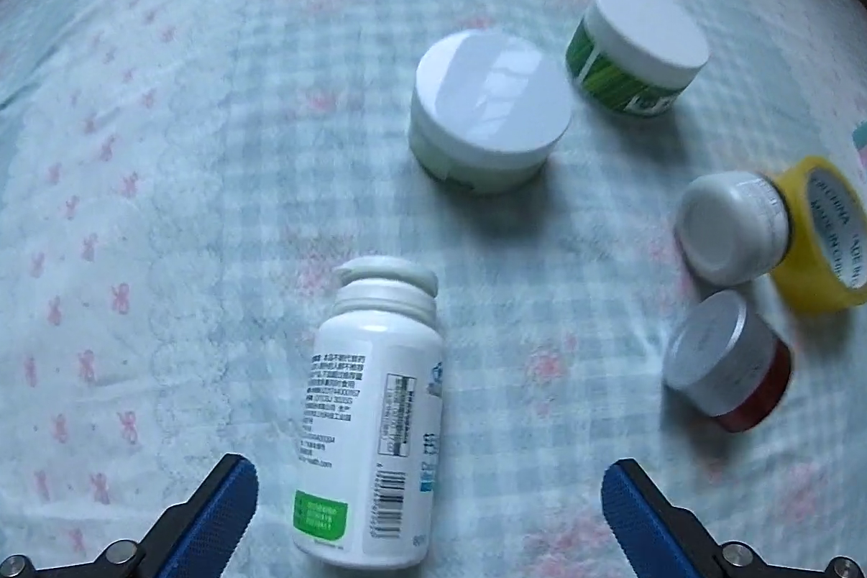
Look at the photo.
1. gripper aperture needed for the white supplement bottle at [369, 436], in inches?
1.8in.
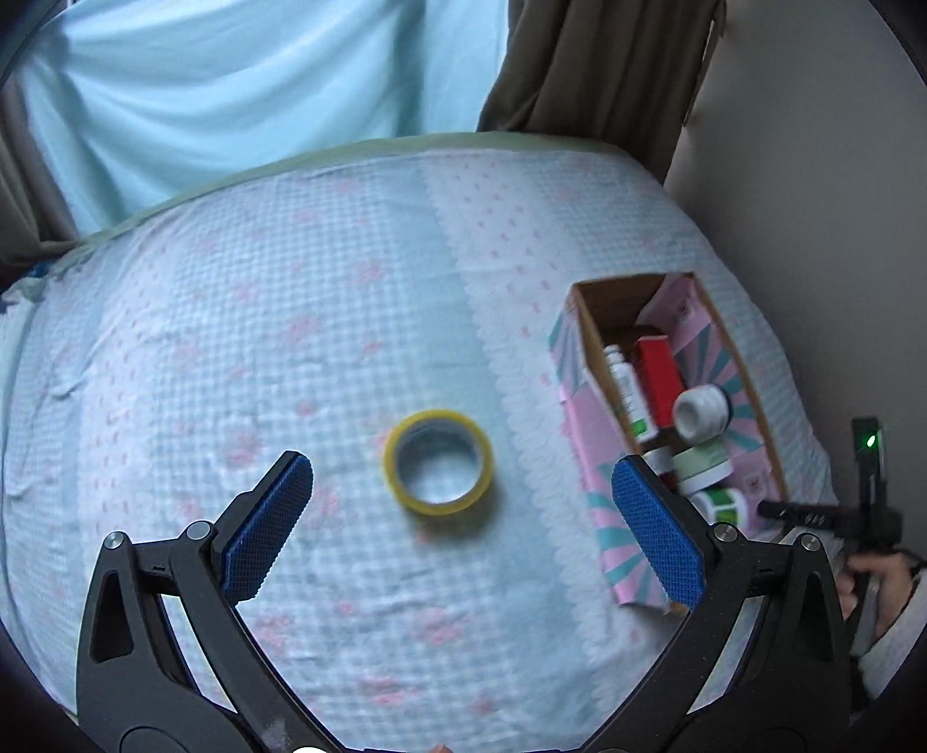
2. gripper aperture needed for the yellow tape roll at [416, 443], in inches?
3.7in.
